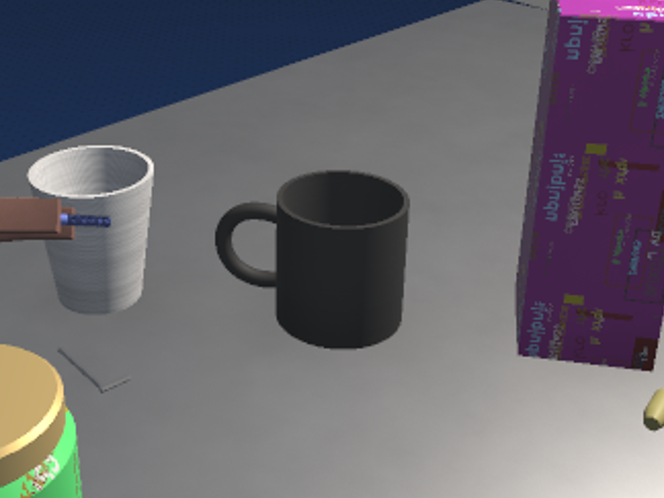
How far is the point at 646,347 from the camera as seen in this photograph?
557 mm

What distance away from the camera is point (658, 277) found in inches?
21.10

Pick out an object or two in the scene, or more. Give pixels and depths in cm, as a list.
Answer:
- cup (99,255): 56.3 cm

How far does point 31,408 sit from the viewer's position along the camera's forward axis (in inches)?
13.16

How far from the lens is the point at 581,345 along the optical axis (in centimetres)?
56.2

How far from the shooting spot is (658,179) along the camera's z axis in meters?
0.510

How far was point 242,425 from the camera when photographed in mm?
508

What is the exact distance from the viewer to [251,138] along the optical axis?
32.56 inches
